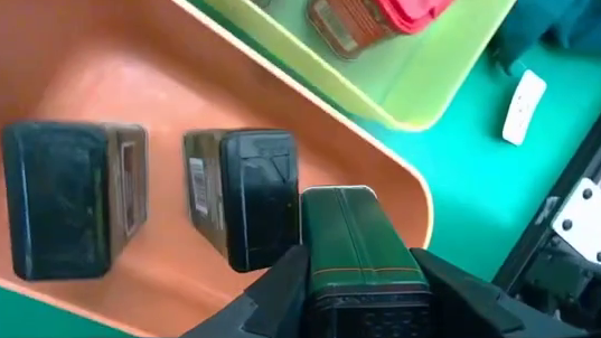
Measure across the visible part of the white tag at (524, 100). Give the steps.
True size ≈ 5.3 cm
Edge pixels: (508, 140), (536, 75)
Size in pixels = √((536 − 508)² + (140 − 75)²) = 71 px
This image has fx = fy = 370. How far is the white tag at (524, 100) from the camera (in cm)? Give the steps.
Depth = focal length × true size / size in pixels = 370 × 5.3 / 71 = 27.6 cm
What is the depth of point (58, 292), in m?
0.162
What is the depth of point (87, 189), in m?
0.129
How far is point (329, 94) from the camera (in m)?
0.211
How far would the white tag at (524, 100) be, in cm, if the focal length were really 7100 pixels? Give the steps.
Depth = focal length × true size / size in pixels = 7100 × 5.3 / 71 = 530.0 cm
